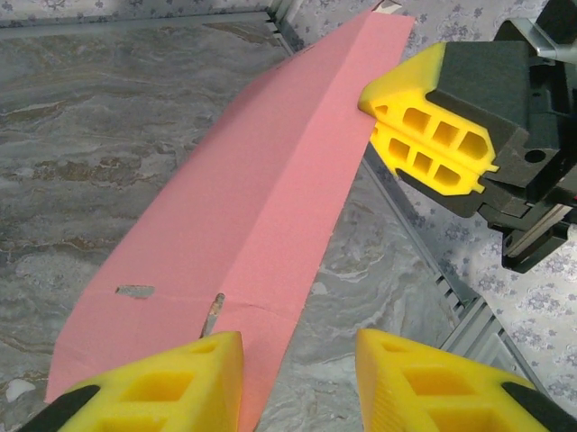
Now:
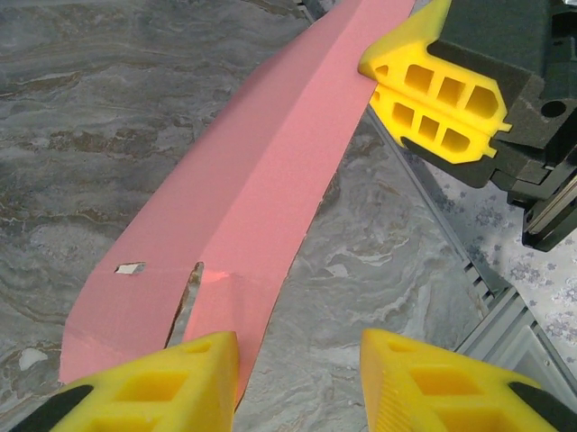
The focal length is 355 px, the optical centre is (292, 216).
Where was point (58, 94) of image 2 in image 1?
[41, 124]
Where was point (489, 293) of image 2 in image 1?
[460, 304]
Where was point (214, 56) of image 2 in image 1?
[194, 84]
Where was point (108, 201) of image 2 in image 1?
[94, 228]
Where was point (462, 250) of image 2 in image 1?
[434, 264]
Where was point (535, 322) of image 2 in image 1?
[502, 330]
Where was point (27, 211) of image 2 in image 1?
[12, 242]
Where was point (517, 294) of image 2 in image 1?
[484, 304]
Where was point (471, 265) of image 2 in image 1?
[443, 277]
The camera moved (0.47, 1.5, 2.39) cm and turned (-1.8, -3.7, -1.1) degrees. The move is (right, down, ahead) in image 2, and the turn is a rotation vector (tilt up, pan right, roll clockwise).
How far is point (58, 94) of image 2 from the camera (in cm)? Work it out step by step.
Match in image 1: (41, 124)
Lens distortion: small
Without the rotation = (41, 124) rotated by (1.8, 3.7, 1.1) degrees = (74, 112)
Disparity in y = 112 - 94 = 18 px
Pixels from centre = 112 - 216 = -104 px
Depth = (focal length * move down - pixels from centre * move ahead) / disparity = (355 * 1.5 - (-104) * 2.39) / 18 = (532.5 - (-248.56)) / 18 = 781.06 / 18 = 43.4 cm
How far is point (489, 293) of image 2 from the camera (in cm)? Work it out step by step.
Match in image 1: (460, 304)
Lens distortion: small
Without the rotation = (460, 304) rotated by (1.8, 3.7, 1.1) degrees = (486, 298)
Disparity in y = 298 - 293 = 5 px, too small to triangulate
Depth by eye: about 64.5 cm
